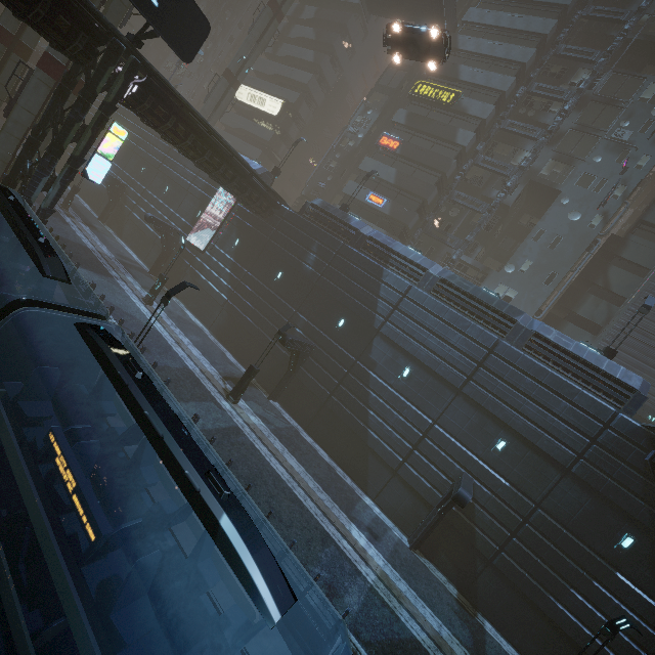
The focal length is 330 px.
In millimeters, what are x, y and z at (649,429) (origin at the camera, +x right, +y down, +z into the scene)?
(15141, 4790, 15406)

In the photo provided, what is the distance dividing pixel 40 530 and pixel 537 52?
46.7 metres

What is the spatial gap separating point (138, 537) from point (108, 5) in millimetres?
29910

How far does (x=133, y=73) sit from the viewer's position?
15719mm

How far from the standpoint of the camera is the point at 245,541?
430cm

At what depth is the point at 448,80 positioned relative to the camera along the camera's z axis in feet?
110

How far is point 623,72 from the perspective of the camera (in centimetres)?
2947

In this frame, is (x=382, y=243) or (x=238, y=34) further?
(x=238, y=34)

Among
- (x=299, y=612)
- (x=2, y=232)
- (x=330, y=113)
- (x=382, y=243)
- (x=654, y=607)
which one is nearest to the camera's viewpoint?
(x=299, y=612)

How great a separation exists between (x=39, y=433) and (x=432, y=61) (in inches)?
1003

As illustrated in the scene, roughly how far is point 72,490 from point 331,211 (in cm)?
2383

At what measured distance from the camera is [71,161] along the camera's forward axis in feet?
52.2

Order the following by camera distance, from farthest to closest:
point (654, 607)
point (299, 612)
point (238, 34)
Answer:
point (238, 34) > point (654, 607) > point (299, 612)

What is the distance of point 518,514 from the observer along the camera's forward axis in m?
16.5

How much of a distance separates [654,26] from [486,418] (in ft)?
130

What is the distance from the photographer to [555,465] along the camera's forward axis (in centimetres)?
1623

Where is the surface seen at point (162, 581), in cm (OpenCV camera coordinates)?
(-266, 409, 527)

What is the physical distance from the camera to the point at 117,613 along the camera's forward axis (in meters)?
4.15

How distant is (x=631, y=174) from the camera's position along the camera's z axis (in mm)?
27797

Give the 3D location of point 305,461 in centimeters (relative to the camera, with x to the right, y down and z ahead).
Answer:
(-124, 754, 1850)

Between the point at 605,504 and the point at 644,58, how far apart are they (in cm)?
4005

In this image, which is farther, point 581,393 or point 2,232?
point 581,393
